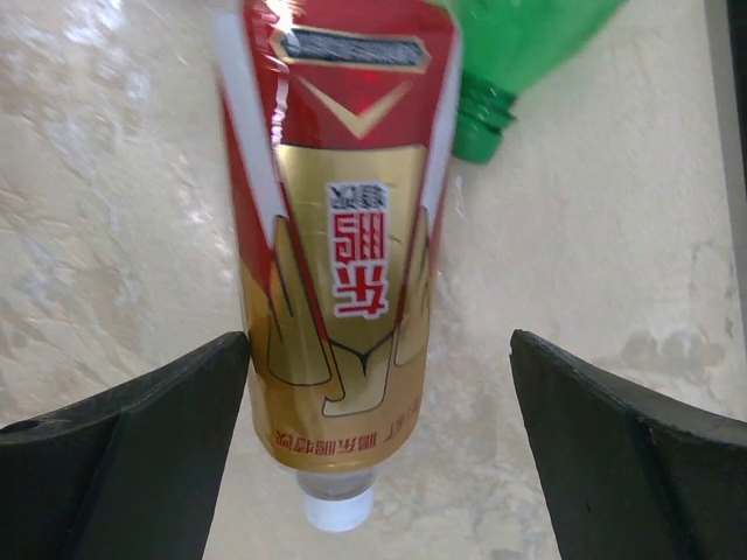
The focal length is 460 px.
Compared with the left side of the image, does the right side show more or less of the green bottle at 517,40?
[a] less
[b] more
[b]
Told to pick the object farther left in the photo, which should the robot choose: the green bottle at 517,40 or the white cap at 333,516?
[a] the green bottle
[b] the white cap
[b]
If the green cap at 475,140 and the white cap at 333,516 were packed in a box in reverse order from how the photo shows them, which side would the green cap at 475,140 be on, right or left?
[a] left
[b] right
[a]
